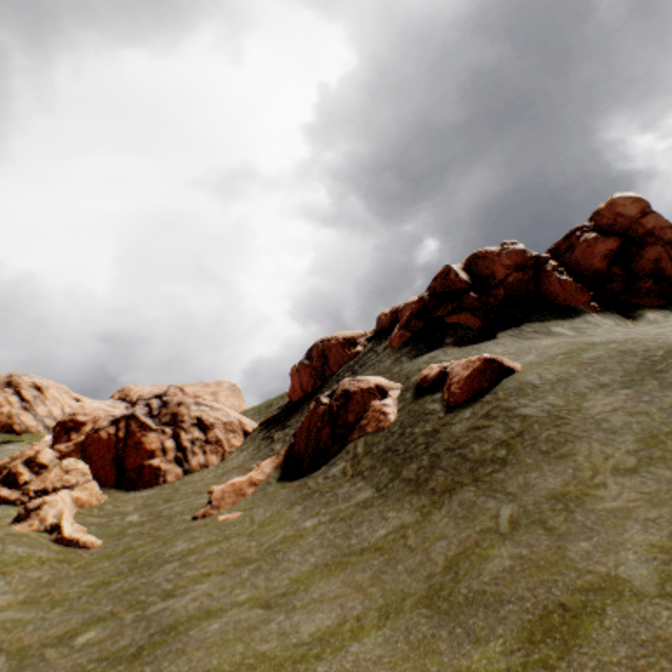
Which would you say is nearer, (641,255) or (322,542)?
(322,542)

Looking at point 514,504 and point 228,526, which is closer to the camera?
point 514,504

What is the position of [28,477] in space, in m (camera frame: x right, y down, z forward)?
(-14.82, 6.82, 29.21)

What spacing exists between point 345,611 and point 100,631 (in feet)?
24.2

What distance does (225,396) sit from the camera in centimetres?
7373

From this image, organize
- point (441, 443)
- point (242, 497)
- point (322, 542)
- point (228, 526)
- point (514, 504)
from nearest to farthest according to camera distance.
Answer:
point (514, 504) → point (322, 542) → point (441, 443) → point (228, 526) → point (242, 497)

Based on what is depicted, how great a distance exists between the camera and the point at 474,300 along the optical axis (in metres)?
29.8

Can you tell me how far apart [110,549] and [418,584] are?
15.5 m

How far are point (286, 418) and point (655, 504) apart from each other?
90.0ft

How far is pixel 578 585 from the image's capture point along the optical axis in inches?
391

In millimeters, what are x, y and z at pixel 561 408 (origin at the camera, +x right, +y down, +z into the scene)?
(7026, 2219, 16901)

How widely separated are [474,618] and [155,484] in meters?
26.9

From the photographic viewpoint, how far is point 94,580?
20.0 meters

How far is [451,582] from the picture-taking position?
11.6m

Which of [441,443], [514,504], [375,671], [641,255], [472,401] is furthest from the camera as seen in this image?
[641,255]

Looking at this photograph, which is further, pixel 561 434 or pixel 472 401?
pixel 472 401

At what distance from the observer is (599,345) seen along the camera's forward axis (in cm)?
2090

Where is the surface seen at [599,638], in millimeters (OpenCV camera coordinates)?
(4099, 4636, 8639)

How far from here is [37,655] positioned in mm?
15447

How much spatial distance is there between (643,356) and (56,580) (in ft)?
71.3

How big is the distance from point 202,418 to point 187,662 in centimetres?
2631

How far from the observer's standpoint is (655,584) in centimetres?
922

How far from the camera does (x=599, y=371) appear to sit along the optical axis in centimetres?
1858
